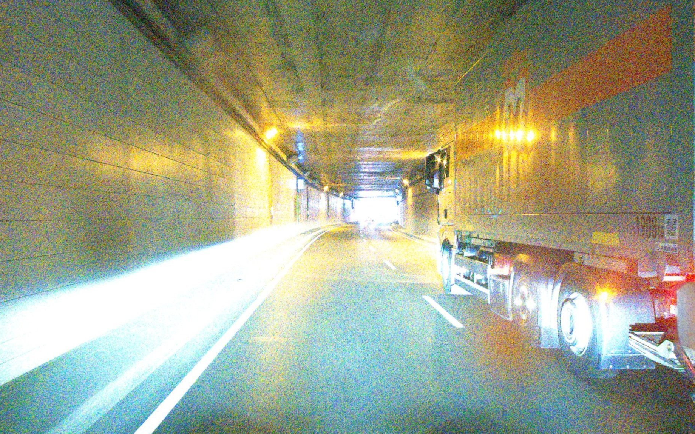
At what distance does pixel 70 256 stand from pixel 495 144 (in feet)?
18.4

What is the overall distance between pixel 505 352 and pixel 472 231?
3283mm

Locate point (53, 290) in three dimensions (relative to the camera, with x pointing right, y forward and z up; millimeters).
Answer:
(-2647, 5490, -633)

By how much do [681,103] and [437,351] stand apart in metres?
3.85

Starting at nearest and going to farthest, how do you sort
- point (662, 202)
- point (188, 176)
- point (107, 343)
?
point (662, 202), point (107, 343), point (188, 176)

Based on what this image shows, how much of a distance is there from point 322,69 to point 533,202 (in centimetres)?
776

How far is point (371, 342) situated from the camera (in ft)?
24.1

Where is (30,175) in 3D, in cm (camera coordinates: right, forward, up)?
(-264, 509, 33)

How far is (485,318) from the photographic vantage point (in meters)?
9.21

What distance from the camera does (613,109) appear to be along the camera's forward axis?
16.6ft

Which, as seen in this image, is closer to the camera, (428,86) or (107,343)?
(107,343)

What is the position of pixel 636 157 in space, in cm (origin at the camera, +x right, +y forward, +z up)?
(223, 470, 44)

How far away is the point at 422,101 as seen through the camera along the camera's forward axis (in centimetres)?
1747

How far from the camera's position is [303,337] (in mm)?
7546

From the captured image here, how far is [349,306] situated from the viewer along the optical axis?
1024 cm

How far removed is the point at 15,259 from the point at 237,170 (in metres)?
11.2

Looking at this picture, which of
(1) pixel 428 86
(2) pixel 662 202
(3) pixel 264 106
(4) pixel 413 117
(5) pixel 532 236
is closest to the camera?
(2) pixel 662 202

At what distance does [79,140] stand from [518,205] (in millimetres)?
5062

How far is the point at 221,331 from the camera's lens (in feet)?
25.8

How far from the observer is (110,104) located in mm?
6914

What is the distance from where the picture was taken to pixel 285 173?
3141 centimetres

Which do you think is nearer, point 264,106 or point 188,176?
point 188,176

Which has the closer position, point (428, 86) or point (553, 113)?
point (553, 113)
